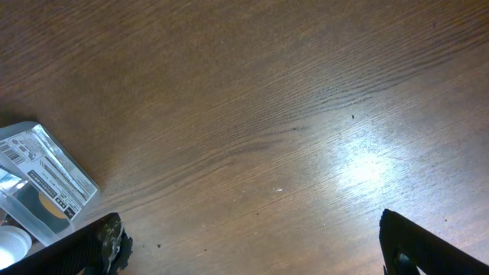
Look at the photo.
Query: How far is the fingertip position from the label at column 29, row 148? In cm, please. Reply in plain English.
Result: Estimated at 23.9 centimeters.
